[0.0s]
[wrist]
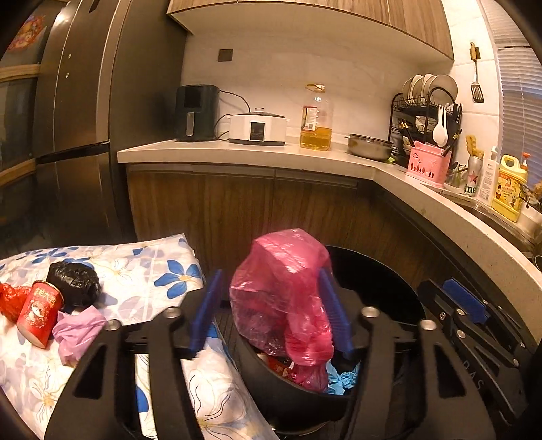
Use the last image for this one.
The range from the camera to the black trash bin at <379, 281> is 26 centimeters.
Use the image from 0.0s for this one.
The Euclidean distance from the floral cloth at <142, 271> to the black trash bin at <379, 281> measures 39 centimeters.
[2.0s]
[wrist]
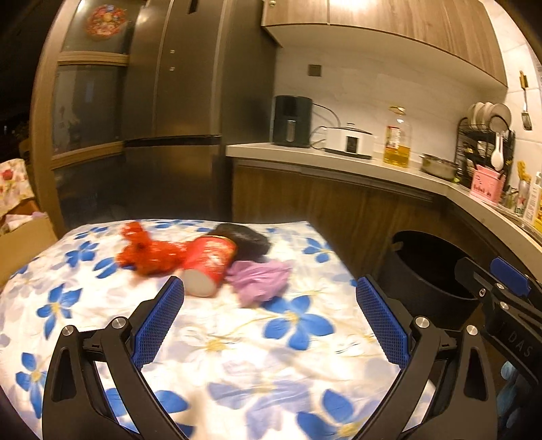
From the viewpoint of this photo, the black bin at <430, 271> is 36 centimeters away.
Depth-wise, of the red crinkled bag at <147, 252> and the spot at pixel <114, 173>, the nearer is the red crinkled bag at <147, 252>.
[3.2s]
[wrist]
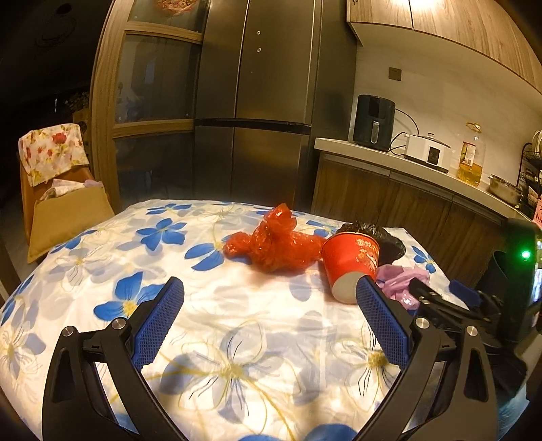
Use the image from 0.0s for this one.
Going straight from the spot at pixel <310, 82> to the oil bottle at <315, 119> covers 34 centimeters.
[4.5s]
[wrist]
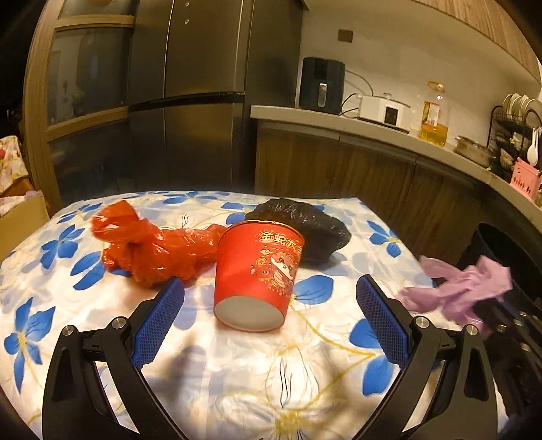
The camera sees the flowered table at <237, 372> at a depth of 12 centimeters.
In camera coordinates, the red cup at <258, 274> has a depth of 14 centimeters.
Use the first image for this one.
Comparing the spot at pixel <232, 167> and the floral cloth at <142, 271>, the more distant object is the spot at pixel <232, 167>.
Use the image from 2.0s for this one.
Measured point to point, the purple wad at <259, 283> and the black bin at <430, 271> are 39 centimeters apart.
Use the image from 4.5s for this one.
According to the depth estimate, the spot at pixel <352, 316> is 17 centimeters from the camera.
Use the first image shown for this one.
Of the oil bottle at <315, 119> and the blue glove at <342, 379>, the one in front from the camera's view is the blue glove.
